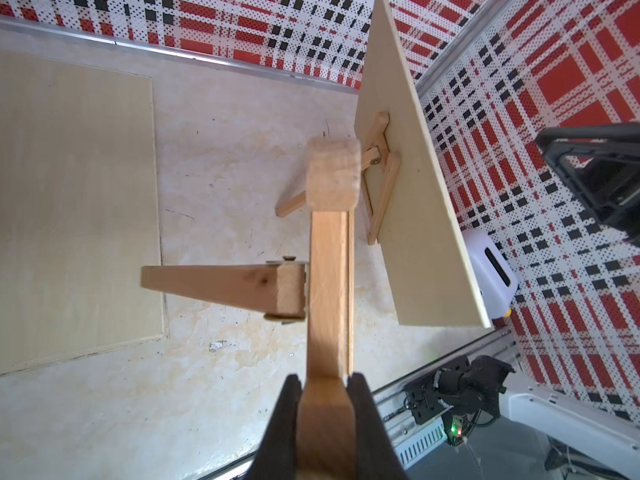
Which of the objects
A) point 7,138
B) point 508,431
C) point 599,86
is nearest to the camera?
point 7,138

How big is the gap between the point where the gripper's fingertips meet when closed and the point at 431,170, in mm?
277

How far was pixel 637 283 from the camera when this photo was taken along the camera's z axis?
0.525 meters

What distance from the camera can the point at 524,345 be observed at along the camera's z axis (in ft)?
2.361

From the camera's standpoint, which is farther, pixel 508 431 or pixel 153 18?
pixel 508 431

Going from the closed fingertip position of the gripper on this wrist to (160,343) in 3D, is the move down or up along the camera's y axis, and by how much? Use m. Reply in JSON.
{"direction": "down", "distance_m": 0.095}

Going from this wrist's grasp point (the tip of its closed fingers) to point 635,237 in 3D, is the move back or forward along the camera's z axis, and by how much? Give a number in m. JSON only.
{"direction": "forward", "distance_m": 0.130}

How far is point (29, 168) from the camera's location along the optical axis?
40.2cm

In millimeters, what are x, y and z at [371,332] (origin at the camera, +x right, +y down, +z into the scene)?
(108, 179, 562)

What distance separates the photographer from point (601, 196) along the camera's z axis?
23.4 centimetres

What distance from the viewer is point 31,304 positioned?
356 millimetres

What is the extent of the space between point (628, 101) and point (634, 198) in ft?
1.642

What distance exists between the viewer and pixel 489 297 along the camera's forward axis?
2.105ft

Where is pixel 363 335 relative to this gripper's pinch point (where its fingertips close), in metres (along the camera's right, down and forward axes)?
(0.089, 0.132, 0.456)

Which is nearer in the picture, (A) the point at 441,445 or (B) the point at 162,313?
(B) the point at 162,313

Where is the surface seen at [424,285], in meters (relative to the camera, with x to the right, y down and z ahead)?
(0.147, 0.060, 0.378)

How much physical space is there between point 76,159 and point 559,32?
0.982 metres

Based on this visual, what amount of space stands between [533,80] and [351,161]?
0.832 m

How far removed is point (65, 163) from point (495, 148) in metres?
0.934

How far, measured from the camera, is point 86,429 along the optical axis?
1.130 ft

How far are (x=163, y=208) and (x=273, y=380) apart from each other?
1.088 feet

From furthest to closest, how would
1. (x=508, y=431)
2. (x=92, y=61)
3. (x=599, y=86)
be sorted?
(x=508, y=431), (x=599, y=86), (x=92, y=61)

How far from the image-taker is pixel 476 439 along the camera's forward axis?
58.1cm

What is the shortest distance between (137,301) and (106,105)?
0.333 m

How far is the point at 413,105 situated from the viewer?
327 mm

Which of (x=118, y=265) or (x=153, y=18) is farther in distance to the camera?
(x=153, y=18)

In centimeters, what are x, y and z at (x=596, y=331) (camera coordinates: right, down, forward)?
(61.1, 19.0, 58.9)
